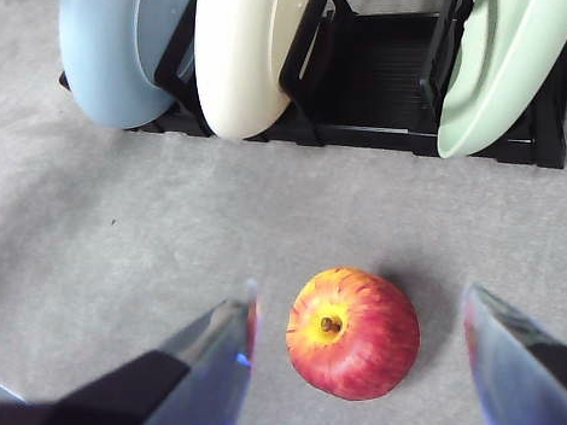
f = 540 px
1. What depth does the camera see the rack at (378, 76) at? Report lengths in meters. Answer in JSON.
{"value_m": 0.423}
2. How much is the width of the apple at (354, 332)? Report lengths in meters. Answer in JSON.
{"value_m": 0.073}
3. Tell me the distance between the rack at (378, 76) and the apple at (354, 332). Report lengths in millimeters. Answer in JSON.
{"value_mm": 220}
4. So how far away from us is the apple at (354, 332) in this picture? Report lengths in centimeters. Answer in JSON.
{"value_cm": 27.6}
